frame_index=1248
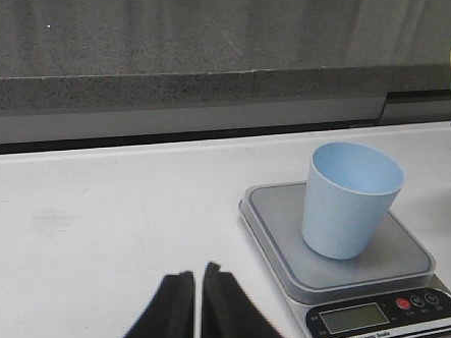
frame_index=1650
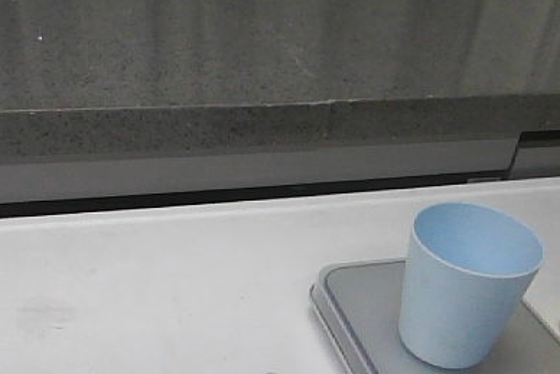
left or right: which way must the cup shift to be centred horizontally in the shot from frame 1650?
Left
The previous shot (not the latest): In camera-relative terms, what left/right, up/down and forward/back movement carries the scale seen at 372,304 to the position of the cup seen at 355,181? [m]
Left: 0.005 meters, up: 0.104 meters and forward: 0.027 meters
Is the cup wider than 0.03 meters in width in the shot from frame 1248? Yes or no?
Yes
